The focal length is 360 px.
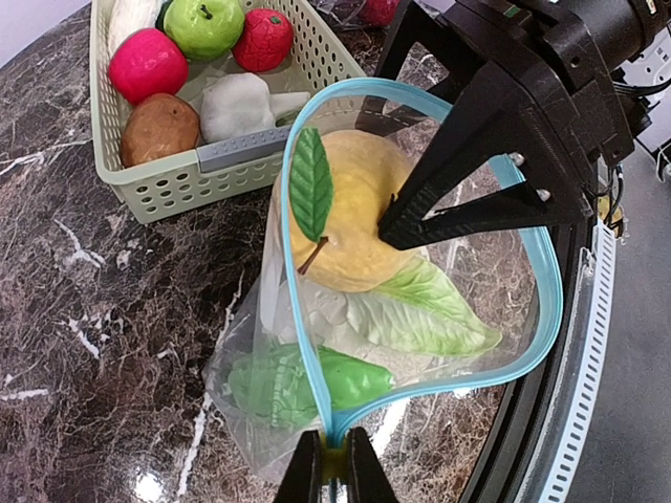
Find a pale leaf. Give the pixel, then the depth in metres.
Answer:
[419,313], 0.158 metres

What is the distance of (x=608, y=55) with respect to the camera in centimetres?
8.4

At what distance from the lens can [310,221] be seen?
0.138 meters

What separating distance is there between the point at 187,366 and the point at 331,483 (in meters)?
0.182

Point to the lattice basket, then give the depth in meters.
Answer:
(210, 172), 0.229 meters

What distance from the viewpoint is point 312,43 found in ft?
1.004

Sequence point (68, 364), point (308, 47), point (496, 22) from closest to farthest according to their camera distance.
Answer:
point (496, 22) < point (68, 364) < point (308, 47)

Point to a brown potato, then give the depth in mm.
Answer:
[159,128], 238 mm

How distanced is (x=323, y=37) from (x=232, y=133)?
124 mm

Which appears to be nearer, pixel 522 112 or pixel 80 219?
pixel 522 112

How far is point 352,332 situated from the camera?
0.491 ft

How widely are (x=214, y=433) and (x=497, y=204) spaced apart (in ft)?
0.733

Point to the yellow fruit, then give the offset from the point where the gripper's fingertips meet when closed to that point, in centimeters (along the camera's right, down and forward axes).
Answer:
(351, 224), offset (0.8, -6.5, 5.0)

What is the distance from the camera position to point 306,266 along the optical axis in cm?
14.3

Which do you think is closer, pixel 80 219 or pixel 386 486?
pixel 386 486

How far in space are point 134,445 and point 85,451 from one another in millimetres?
41

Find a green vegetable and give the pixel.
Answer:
(305, 384)

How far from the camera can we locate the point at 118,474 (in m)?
0.192

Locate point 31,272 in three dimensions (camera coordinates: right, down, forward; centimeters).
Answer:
(-24.5, 1.7, 22.9)

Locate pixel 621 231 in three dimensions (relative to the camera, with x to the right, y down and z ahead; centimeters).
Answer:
(41.6, -3.1, 38.9)

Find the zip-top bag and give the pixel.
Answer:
(545, 304)

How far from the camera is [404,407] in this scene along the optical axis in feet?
0.831

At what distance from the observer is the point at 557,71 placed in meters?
0.077
